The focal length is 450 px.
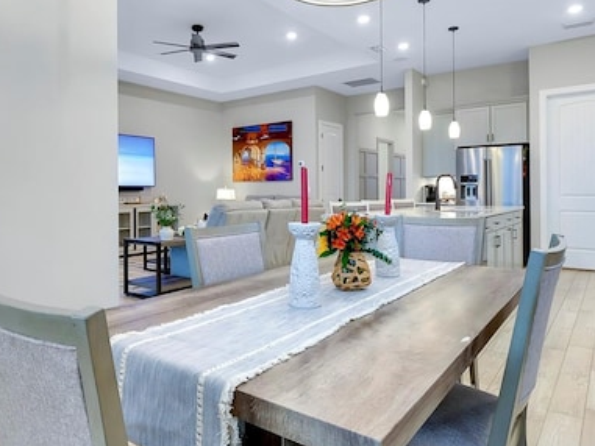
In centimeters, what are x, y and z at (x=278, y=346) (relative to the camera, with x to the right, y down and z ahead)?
(-5, 28, 105)

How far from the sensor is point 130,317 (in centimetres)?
125

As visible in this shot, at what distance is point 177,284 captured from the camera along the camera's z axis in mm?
4703

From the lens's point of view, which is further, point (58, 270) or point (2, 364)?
point (58, 270)

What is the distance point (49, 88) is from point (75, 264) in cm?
88

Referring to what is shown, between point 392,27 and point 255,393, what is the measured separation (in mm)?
4969

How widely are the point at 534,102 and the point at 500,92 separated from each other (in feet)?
2.77

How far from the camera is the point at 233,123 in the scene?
853cm

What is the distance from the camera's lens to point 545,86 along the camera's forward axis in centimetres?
571

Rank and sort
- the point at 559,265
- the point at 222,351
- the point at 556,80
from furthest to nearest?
the point at 556,80 > the point at 559,265 > the point at 222,351

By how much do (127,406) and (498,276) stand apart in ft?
4.91

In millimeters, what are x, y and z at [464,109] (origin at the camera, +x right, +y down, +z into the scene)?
(2339, -1623, 6519)

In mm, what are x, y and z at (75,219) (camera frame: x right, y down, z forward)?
(-1123, -22, 2192)

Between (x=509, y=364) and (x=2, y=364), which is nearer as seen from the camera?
(x=2, y=364)

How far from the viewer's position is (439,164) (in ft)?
22.0

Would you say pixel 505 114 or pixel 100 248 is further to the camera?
pixel 505 114

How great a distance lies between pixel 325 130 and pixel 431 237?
563 cm

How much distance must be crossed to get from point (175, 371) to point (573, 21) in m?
5.69

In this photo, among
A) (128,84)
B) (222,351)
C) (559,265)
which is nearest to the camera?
(222,351)

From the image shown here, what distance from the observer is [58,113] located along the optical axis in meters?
2.07

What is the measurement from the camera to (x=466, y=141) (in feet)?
21.4

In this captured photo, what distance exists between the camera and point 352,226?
1461 mm

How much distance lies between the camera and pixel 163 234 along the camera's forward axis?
4.66m
